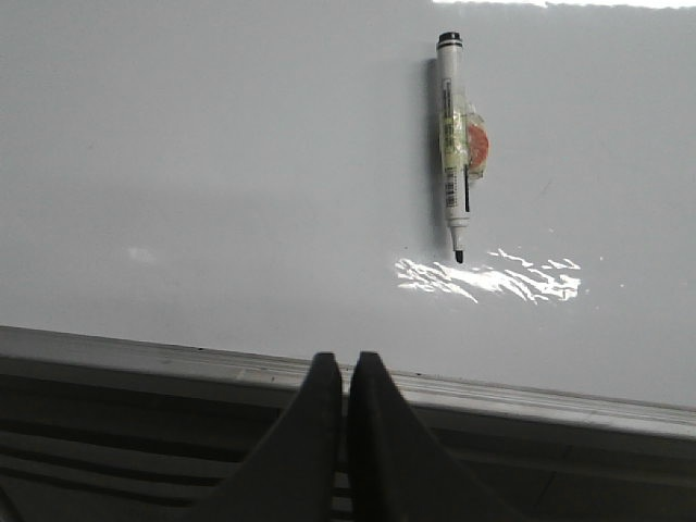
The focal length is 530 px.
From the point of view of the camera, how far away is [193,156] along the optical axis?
13.49 inches

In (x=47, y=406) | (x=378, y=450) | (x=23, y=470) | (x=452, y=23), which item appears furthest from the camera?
(x=23, y=470)

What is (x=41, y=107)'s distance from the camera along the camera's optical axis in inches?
13.54

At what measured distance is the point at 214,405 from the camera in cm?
36.5

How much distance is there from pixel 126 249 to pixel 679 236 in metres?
0.346

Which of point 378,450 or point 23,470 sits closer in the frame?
point 378,450

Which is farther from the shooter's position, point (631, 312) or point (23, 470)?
point (23, 470)

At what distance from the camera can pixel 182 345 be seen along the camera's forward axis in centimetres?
34.1

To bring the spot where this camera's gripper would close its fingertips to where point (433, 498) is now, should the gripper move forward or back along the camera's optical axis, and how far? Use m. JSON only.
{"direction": "back", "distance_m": 0.051}

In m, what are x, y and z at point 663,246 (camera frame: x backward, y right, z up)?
(-0.336, 0.196, -0.004)

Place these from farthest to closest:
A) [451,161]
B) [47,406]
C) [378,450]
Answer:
[47,406]
[451,161]
[378,450]

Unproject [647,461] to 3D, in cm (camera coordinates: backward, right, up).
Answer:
(-41.5, 22.9, -17.1)

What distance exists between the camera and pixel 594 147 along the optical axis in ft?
1.109

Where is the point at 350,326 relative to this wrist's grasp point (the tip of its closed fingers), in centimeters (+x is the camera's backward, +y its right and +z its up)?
(-22.4, 0.2, -2.3)

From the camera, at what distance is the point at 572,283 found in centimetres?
33.7

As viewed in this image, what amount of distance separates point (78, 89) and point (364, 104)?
18.2cm

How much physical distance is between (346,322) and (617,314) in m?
0.169

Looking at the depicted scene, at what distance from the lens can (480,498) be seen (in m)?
0.066

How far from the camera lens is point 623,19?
13.28 inches

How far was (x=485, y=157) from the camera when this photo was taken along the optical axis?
1.086 ft

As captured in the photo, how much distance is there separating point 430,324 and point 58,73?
285 mm

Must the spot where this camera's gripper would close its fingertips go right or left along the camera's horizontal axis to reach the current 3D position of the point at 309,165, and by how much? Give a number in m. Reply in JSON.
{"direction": "left", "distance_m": 0.025}

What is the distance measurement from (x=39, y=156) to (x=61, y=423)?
0.674 feet

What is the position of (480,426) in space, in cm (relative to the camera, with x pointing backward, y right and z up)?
(-35.5, 8.6, -12.3)

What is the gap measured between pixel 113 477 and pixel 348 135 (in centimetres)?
37.0

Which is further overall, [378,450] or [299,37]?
[299,37]

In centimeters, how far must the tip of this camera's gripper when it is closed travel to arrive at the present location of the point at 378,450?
4.0
